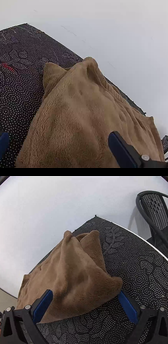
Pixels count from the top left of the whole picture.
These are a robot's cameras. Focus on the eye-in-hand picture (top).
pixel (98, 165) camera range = 97 mm
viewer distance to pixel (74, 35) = 433 mm
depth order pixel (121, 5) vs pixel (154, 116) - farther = Pixel (154, 116)
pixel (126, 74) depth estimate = 520 mm
